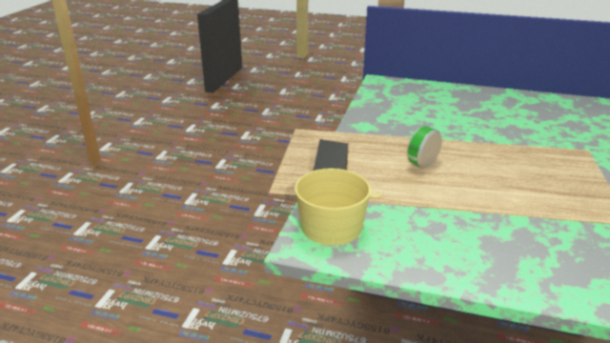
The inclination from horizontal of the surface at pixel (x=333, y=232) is 83 deg.
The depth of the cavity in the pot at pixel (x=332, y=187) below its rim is 7.6 centimetres.
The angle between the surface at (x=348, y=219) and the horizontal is 83 deg.
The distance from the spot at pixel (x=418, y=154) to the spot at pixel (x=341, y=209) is 29.9 centimetres.
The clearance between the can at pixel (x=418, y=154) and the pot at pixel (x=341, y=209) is 19.4 centimetres.
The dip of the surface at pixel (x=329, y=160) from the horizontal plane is 50 deg.
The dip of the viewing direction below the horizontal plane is 30 deg.
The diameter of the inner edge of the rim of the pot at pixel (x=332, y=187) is 12.4 centimetres.
